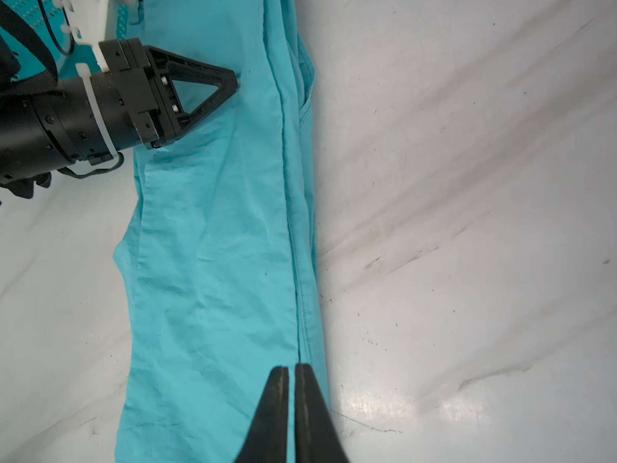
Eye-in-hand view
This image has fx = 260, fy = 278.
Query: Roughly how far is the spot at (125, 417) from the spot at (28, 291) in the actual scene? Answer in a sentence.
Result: The distance of the spot at (125, 417) from the spot at (28, 291) is about 30.9 cm.
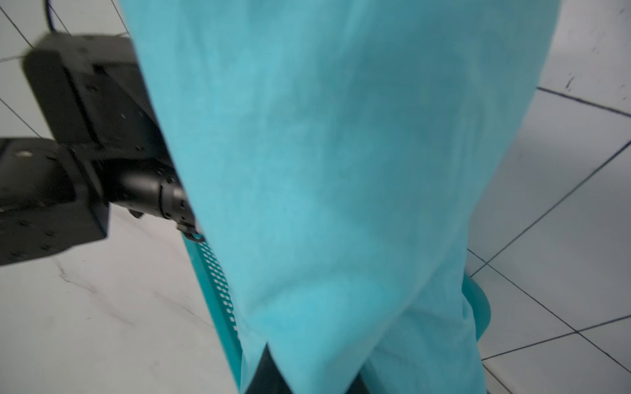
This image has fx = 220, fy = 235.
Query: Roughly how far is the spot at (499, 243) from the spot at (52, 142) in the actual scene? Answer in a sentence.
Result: The distance of the spot at (499, 243) from the spot at (52, 142) is about 37.1 cm.
